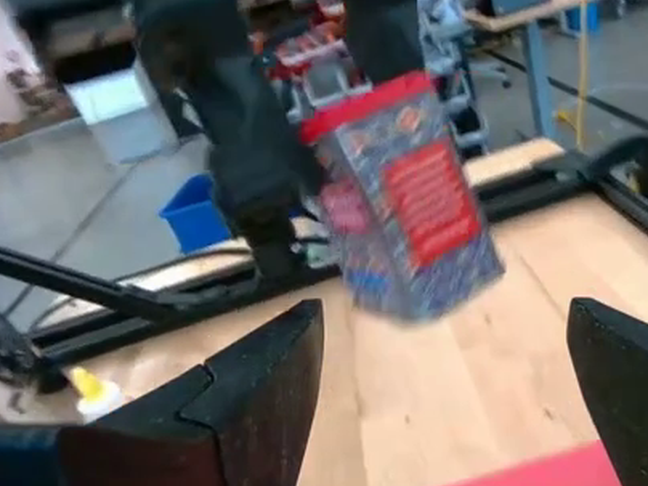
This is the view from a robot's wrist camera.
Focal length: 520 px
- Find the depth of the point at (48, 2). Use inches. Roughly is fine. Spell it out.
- Six inches.
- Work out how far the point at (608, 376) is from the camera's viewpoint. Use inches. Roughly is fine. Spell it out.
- Three inches.
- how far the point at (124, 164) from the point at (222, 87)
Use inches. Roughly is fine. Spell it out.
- One hundred ninety-five inches.
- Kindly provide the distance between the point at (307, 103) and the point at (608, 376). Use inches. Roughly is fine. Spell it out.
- Eighty-three inches.
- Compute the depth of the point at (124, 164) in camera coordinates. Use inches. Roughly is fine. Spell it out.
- One hundred eighty-nine inches.
